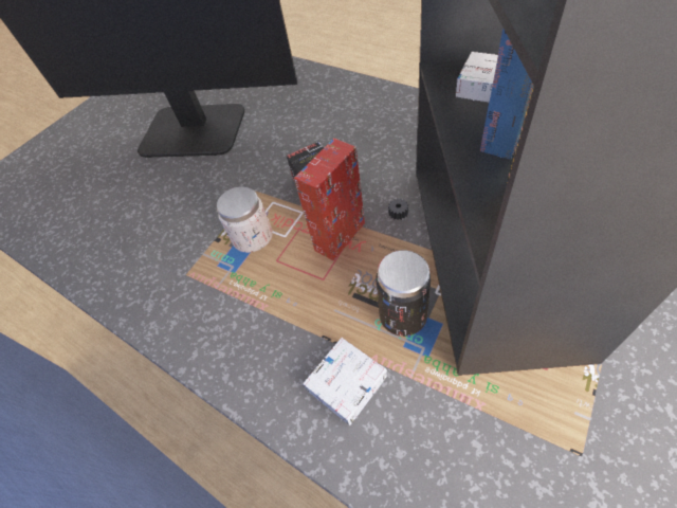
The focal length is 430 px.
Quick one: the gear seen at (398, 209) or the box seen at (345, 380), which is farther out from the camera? the gear
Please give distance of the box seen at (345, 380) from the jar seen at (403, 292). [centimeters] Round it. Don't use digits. fifteen centimetres
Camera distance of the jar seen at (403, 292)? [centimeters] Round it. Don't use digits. fifty-three centimetres
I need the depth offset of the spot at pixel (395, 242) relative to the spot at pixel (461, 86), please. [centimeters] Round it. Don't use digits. seventeen centimetres
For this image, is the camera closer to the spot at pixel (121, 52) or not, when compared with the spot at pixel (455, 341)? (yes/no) no
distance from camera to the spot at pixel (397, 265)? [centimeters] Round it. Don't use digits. fifty-five centimetres
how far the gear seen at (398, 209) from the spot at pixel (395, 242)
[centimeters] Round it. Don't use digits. six centimetres
